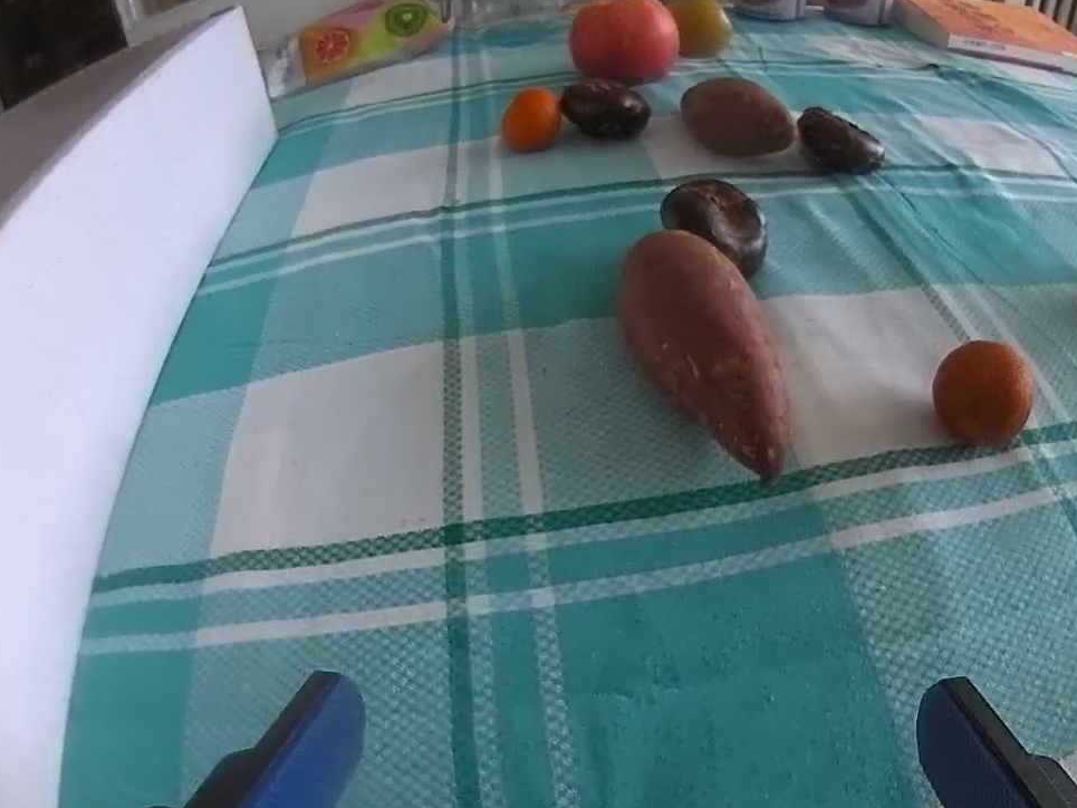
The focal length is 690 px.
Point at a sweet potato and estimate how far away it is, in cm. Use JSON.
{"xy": [690, 318], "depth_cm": 18.6}
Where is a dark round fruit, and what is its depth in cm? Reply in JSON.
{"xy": [714, 212], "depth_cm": 22.6}
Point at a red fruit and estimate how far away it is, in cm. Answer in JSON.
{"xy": [628, 41], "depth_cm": 34.4}
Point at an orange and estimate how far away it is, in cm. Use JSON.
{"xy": [981, 388], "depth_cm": 18.1}
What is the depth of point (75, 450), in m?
0.17
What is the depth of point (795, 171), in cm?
29.9
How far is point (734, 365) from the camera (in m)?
0.18
